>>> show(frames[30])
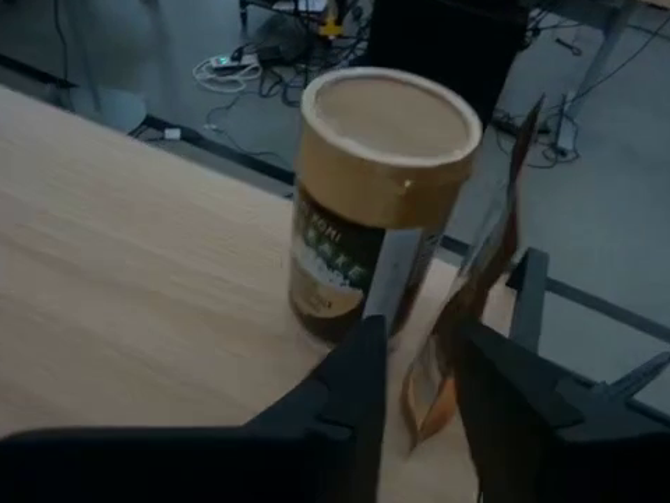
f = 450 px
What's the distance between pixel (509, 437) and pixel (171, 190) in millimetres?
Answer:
roughly 241 millimeters
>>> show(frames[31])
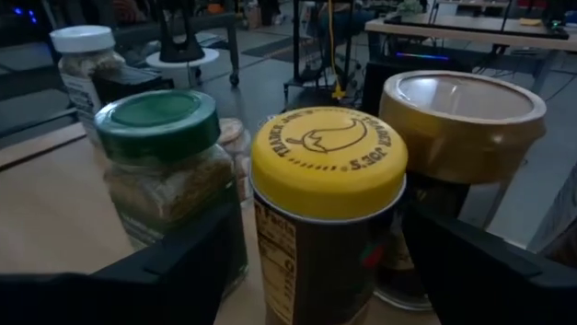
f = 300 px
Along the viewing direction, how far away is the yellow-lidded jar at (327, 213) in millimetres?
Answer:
roughly 76 millimeters
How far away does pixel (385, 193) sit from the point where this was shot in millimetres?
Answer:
roughly 77 millimeters
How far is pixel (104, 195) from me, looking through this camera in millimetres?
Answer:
roughly 238 millimeters
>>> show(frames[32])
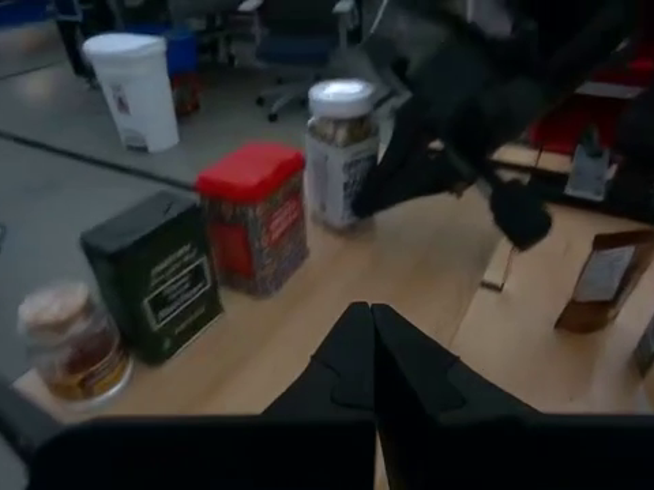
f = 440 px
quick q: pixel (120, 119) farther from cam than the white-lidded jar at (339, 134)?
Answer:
yes
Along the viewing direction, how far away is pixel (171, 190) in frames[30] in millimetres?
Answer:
roughly 269 millimeters
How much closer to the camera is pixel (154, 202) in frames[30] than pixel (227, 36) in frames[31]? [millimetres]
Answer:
2718 millimeters
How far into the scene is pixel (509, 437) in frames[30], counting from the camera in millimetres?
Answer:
roughly 71 millimeters
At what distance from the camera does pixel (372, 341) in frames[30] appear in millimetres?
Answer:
roughly 86 millimeters
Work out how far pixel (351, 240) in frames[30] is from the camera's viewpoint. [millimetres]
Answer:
roughly 150 millimeters
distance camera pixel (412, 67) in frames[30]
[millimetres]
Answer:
roughly 1884 millimeters
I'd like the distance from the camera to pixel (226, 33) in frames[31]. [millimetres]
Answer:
roughly 2904 millimeters
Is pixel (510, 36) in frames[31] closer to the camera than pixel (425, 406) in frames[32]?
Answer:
no
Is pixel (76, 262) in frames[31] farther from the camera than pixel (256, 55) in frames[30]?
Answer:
no
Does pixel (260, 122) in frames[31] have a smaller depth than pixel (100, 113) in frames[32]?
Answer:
yes
